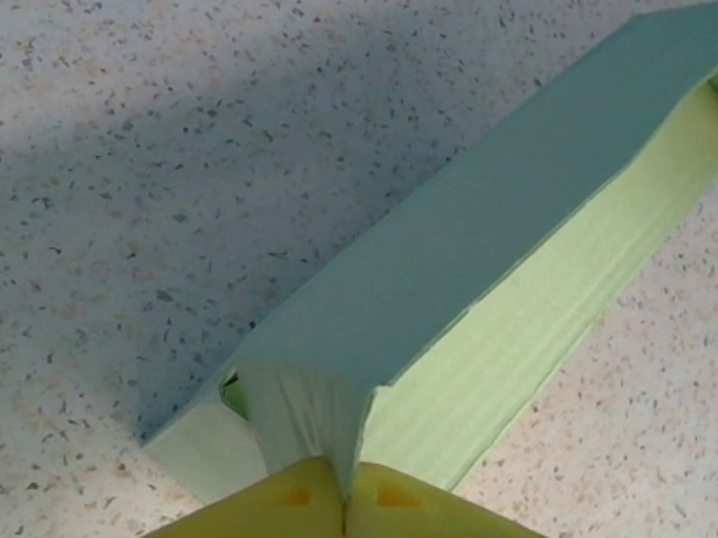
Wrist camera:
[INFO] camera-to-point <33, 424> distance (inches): 7
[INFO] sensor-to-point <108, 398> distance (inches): 8
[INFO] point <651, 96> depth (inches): 6
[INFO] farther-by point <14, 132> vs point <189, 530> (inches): 5
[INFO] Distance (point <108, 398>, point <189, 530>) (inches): 5
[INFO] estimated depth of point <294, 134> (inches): 9
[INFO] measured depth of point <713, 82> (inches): 7
